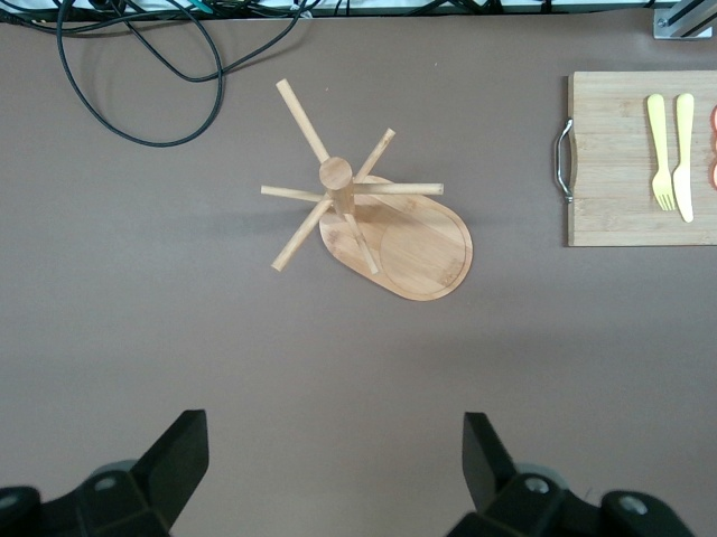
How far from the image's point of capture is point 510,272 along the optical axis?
614mm

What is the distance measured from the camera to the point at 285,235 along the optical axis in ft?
2.00

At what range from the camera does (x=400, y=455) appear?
62.0cm

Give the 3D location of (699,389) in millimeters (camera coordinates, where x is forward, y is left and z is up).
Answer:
(622, -487, -169)

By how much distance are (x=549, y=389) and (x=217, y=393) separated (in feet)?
1.55

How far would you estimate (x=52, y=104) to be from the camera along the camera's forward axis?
0.60 m

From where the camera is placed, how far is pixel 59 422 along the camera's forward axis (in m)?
0.61

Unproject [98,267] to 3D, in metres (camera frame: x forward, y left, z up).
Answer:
(0.607, 0.372, 0.008)

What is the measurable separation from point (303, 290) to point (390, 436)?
24.4cm

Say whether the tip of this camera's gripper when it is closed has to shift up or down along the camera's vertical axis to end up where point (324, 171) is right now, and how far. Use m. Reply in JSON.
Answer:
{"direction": "up", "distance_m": 0.136}

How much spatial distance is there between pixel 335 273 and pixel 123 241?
30.1 cm

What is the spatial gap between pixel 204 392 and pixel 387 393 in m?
0.26

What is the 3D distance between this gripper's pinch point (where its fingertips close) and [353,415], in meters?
0.47

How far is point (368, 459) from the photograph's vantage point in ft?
2.03

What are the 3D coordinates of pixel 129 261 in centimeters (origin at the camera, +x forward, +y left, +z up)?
(60.8, 32.7, 1.7)

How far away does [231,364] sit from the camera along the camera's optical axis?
61.4 centimetres

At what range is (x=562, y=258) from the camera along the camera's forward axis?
0.61 meters

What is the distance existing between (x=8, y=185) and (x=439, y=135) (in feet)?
1.99

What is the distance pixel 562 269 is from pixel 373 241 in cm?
27.2

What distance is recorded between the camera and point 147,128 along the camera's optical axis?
1.976ft

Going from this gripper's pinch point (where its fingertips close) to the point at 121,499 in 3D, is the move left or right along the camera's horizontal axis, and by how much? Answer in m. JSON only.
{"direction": "left", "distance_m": 0.045}

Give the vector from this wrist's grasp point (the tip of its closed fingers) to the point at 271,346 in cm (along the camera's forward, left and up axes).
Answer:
(44.9, 11.7, -4.1)
